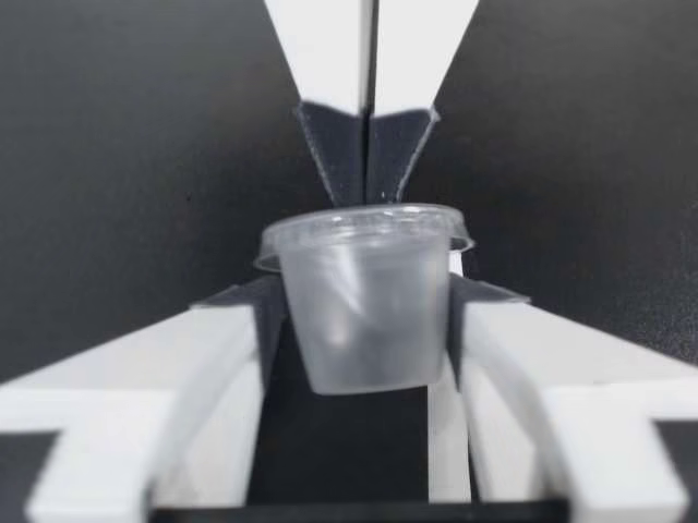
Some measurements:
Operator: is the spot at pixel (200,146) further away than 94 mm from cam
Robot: Yes.
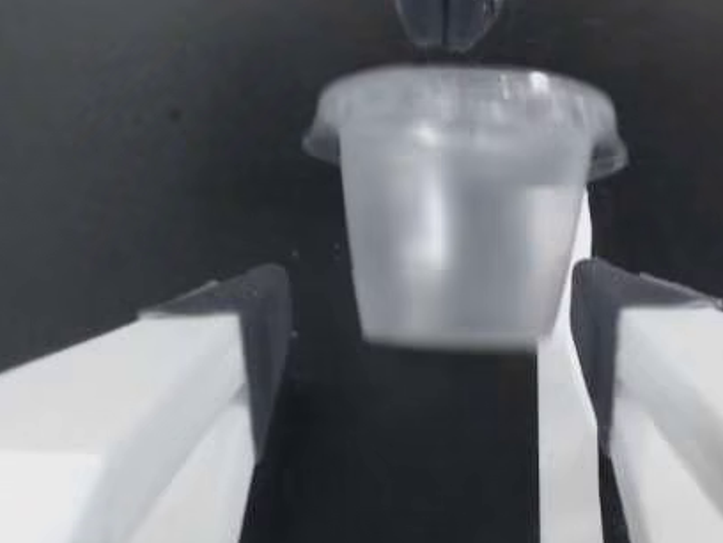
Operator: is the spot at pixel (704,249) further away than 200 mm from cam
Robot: No.
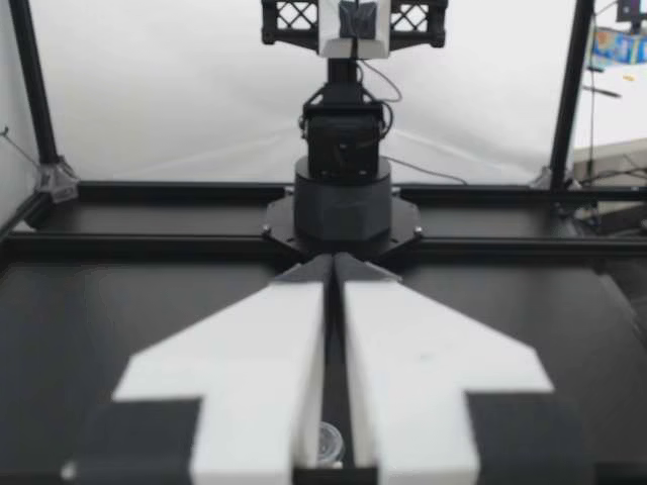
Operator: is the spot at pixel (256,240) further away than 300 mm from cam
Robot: Yes.
